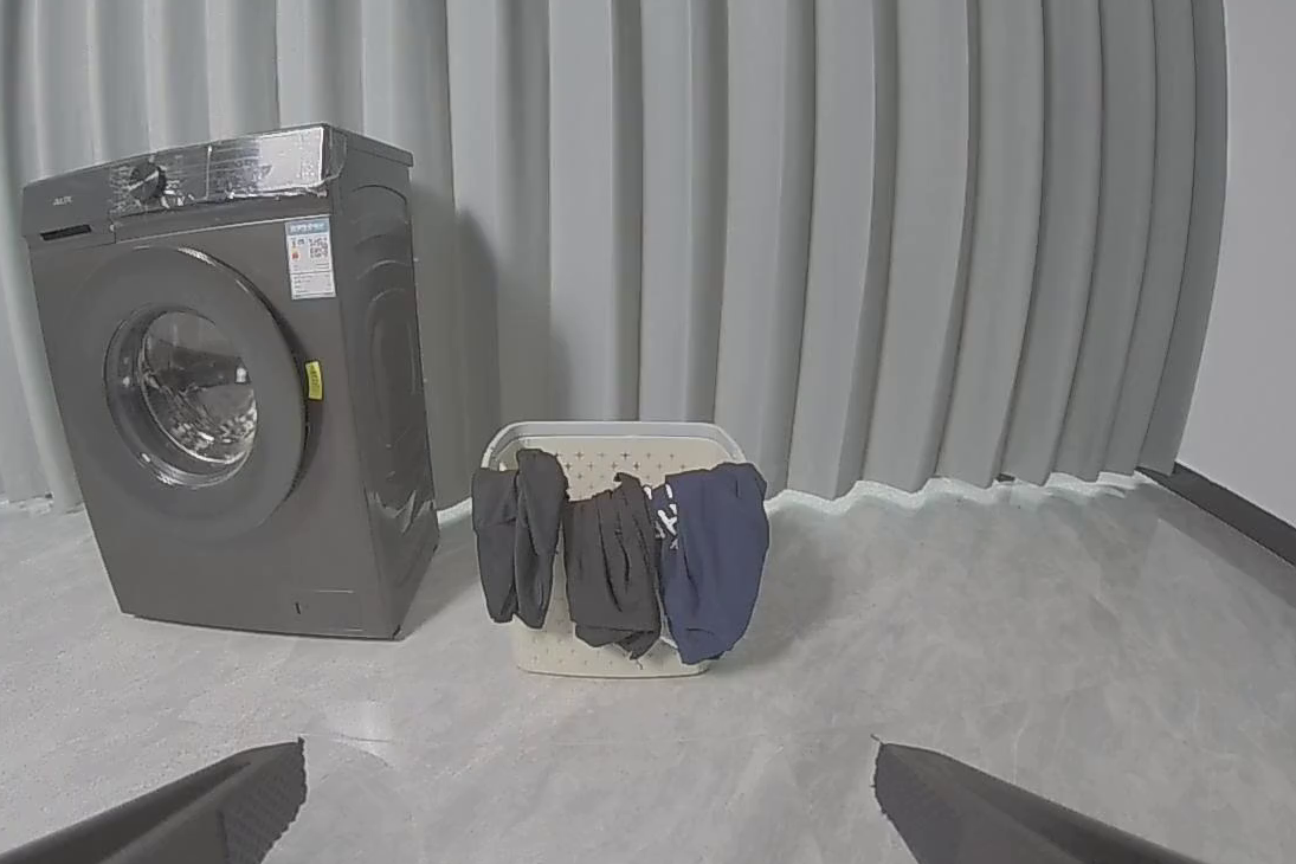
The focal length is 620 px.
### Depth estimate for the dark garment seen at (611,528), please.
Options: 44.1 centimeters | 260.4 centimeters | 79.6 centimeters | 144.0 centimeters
79.6 centimeters

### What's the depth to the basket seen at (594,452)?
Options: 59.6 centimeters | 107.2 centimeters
107.2 centimeters

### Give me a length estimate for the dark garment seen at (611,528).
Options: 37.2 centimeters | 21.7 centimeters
21.7 centimeters

